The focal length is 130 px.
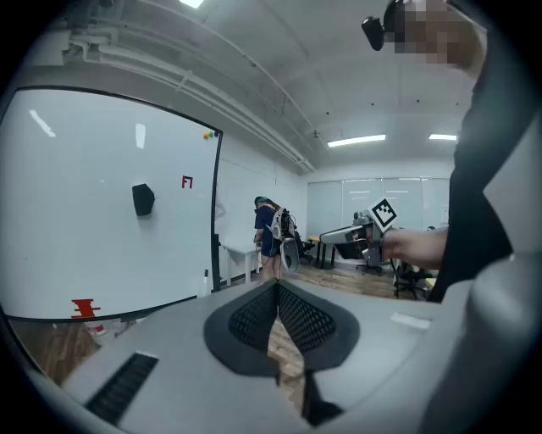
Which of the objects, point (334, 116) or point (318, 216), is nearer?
point (334, 116)

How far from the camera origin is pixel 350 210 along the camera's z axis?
10.361 ft

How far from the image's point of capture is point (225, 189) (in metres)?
2.096

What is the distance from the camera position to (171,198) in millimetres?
471

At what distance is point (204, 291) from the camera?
22.60 inches

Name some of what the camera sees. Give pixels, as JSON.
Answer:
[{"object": "whiteboard", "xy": [102, 211]}]

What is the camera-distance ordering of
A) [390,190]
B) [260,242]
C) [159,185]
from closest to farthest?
[159,185], [260,242], [390,190]

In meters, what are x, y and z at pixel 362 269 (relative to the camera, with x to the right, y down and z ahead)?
(2.215, 1.313, 2.618)

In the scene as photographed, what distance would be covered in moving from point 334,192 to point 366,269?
221.5 cm

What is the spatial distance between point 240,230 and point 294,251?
112.0cm

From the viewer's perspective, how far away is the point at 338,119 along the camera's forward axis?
7.786 ft

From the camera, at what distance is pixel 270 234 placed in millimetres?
1657

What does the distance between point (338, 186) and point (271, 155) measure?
2040mm

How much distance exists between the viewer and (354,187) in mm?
3097

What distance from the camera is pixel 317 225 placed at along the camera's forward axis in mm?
3718

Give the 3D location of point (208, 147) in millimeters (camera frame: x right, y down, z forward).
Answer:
(-338, -369, 589)

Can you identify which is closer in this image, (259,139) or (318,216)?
(259,139)

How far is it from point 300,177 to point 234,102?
3039 mm
